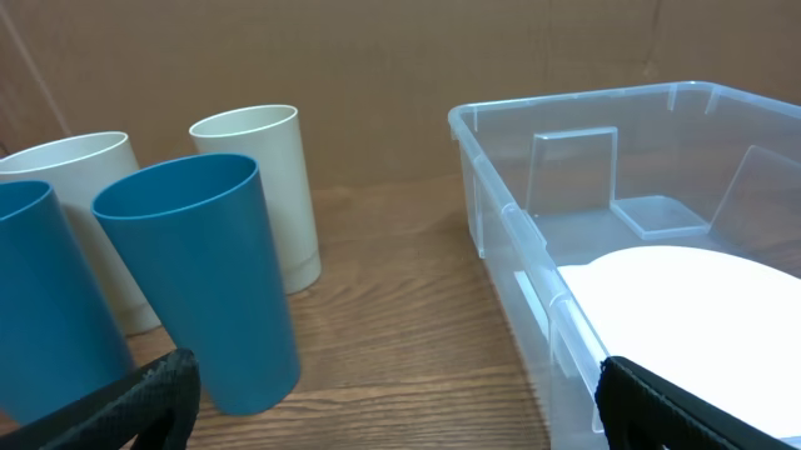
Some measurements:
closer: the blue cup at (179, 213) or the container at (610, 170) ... blue cup
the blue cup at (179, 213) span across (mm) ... 77
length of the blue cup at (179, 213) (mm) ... 179
